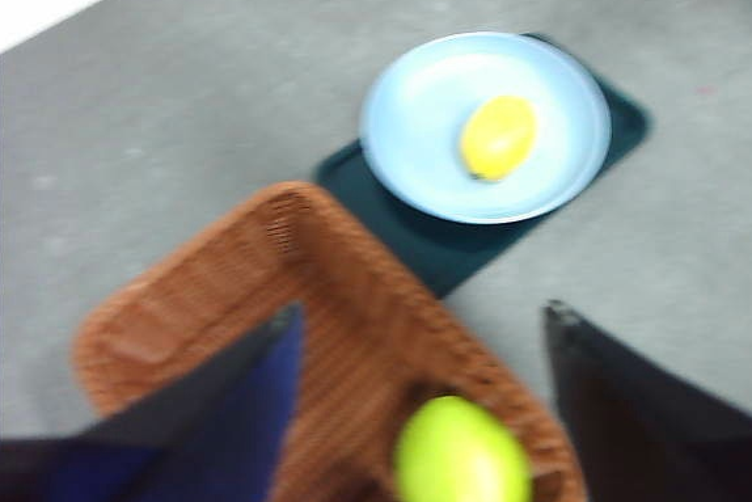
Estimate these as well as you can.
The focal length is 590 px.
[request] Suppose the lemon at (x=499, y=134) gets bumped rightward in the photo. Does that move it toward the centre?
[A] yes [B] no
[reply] B
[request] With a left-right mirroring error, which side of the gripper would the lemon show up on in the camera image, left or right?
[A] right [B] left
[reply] B
